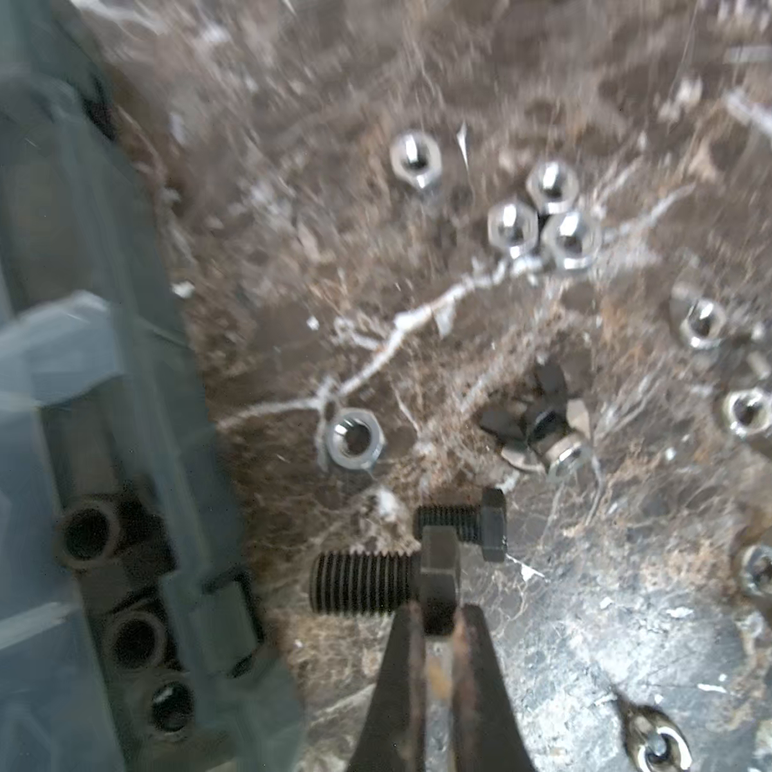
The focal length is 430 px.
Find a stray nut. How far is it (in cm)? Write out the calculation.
Location: (513, 218)
Opposite edges: (513, 199), (513, 258)
Size in pixels = 258 - 199 = 59 px
True size ≈ 2.4 cm
Distance = focal length * true size / size in pixels = 430 * 2.4 / 59 = 17.5 cm
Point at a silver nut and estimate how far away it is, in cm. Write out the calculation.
Location: (551, 178)
Opposite edges: (547, 160), (558, 213)
Size in pixels = sqrt((558 - 547)^2 + (213 - 160)^2) = 54 px
True size ≈ 2.3 cm
Distance = focal length * true size / size in pixels = 430 * 2.3 / 54 = 18.3 cm
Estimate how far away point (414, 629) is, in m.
0.084
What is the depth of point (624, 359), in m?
0.183
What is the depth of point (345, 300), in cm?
18.4
